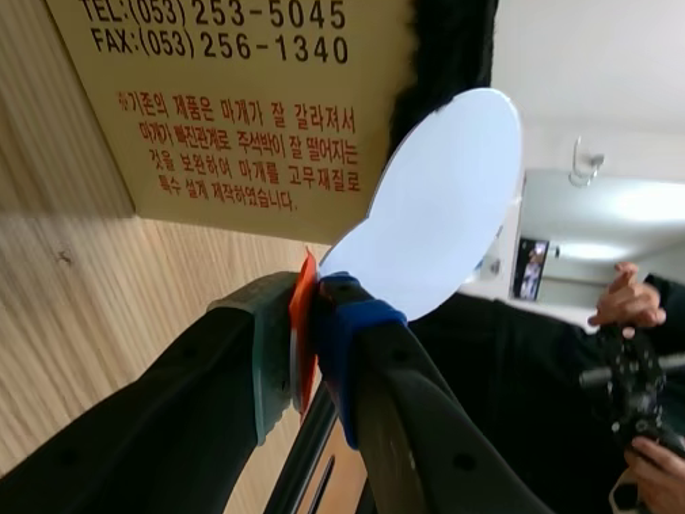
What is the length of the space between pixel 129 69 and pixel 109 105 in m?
0.016

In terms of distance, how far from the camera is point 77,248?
17.2cm

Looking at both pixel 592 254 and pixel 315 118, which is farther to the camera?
pixel 592 254

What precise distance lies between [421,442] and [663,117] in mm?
2516

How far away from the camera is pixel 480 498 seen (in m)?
0.059

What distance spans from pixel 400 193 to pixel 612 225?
109.16 inches

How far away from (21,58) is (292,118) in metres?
0.073

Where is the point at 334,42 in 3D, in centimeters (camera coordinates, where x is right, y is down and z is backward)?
(-0.2, -4.8, -12.2)

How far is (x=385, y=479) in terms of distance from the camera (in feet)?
0.257

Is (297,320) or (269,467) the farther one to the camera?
(269,467)

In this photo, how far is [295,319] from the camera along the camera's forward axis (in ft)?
0.373

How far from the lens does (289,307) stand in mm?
114

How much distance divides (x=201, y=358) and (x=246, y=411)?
1.7cm

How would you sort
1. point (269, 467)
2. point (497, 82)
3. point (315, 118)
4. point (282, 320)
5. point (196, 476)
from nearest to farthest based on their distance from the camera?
point (196, 476)
point (282, 320)
point (315, 118)
point (269, 467)
point (497, 82)

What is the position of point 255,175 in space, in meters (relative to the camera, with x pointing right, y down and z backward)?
(-0.025, -0.023, -0.156)

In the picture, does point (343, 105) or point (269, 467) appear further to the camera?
point (269, 467)

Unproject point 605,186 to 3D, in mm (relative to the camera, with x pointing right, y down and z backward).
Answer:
(1246, -335, -2476)

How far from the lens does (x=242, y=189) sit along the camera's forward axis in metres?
0.162

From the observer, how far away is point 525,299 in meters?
2.813

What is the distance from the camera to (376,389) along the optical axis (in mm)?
85

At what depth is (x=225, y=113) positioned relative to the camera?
0.145 metres

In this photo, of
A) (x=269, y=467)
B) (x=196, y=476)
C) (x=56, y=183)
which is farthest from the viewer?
(x=269, y=467)

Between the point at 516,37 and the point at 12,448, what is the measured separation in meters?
1.986
